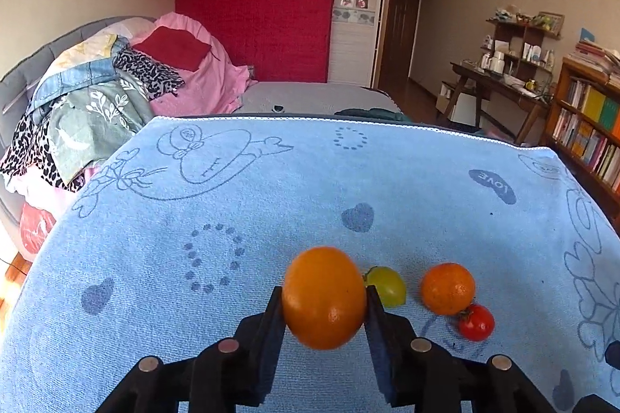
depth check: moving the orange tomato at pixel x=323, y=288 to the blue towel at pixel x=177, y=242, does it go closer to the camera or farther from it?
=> farther
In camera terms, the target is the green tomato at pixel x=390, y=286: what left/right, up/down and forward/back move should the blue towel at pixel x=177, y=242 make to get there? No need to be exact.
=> right: 164 millimetres / down: 26 millimetres / back: 29 millimetres
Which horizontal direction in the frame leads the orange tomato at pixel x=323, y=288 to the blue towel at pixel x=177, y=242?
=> left
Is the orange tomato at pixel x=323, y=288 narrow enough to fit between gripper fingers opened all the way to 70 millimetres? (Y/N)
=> Y
